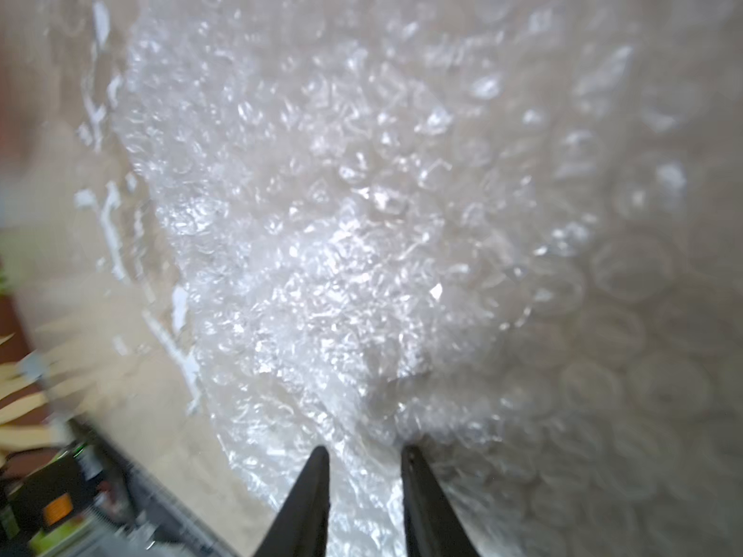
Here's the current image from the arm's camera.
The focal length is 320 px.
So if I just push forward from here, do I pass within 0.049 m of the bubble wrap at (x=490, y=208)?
no
